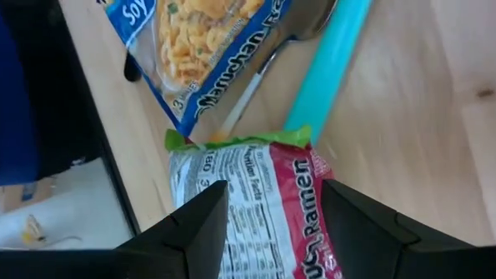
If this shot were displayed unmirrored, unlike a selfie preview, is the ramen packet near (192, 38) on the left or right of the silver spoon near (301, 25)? left
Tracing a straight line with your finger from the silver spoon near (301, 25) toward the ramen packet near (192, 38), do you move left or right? left
